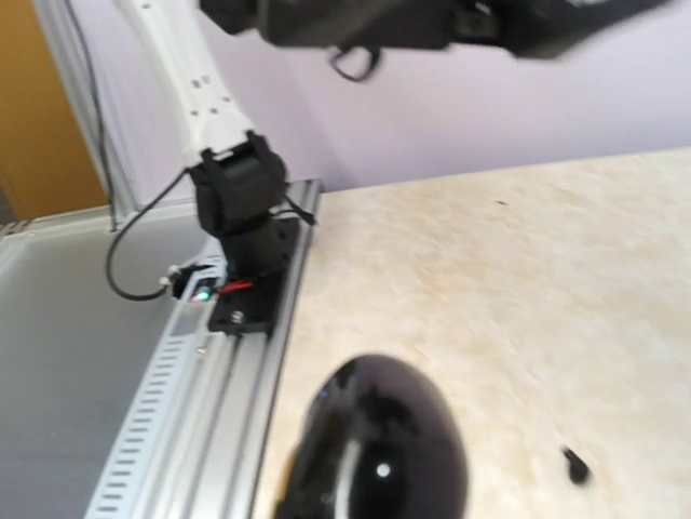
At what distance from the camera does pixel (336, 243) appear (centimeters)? Close to 61.9 centimeters.
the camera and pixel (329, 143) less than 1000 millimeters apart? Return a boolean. true
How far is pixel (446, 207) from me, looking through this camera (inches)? About 25.2 inches from the camera.
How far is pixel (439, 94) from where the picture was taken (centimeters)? 69.3 centimeters, roughly.
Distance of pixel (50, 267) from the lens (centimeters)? That's 70.9 centimeters.
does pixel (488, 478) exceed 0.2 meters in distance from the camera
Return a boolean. true
